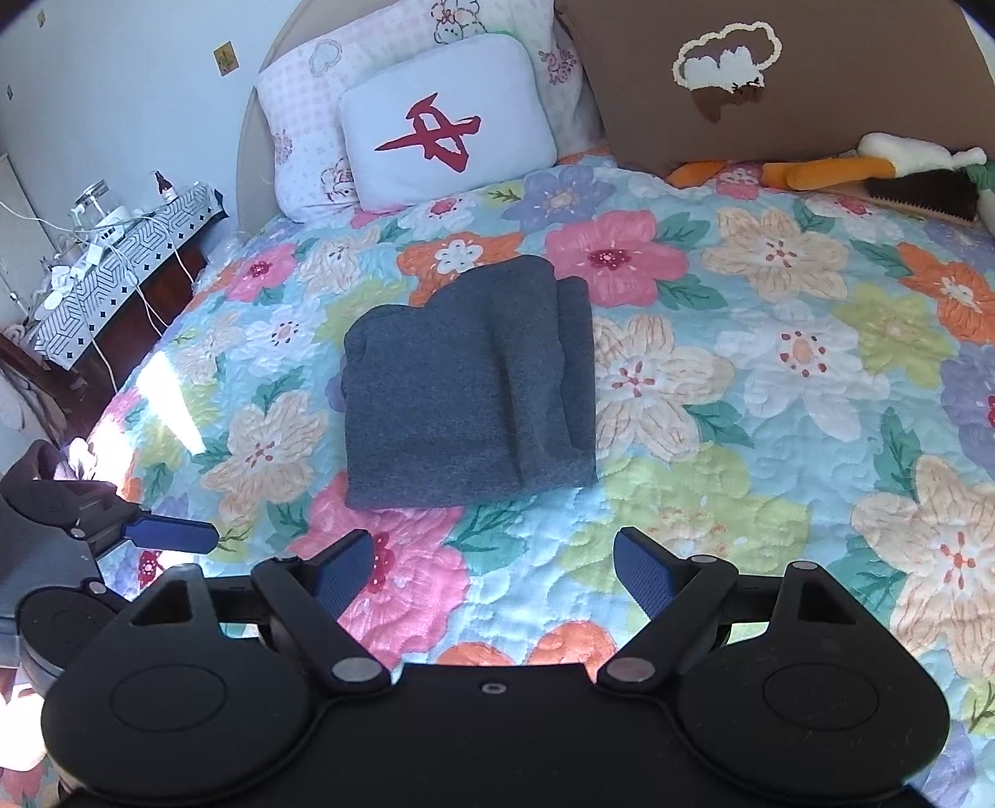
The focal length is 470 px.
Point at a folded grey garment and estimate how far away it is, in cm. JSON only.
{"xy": [467, 386], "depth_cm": 35.4}
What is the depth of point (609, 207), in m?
0.496
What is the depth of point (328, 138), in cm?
69.0
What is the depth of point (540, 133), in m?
0.575
